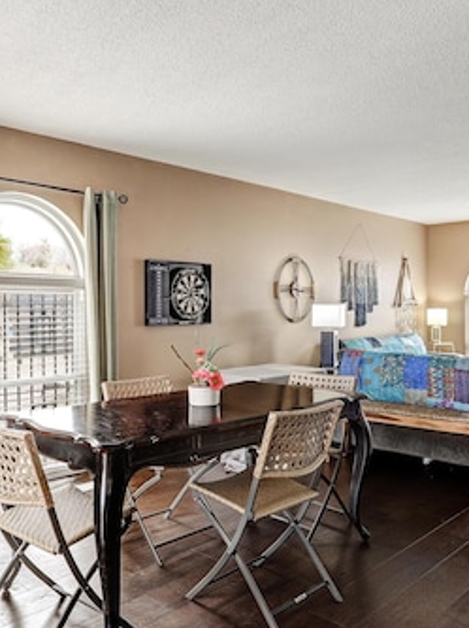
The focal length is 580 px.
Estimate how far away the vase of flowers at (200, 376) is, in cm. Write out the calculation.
Endpoints: (198, 348), (198, 407)
Real size ≈ 31.7 cm
Size in the image = 407 - 348 = 59 px
Depth = focal length · real size / size in the image = 580 · 31.7 / 59 = 311.6 cm
